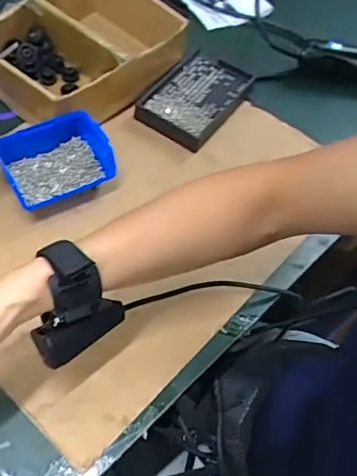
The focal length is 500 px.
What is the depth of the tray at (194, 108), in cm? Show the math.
Edges: (227, 62), (161, 134)
Real size ≈ 11.9 cm
Size in pixels = sqrt((227 - 161)^2 + (134 - 62)^2) = 98 px
Distance = focal length * real size / size in pixels = 500 * 11.9 / 98 = 60.7 cm
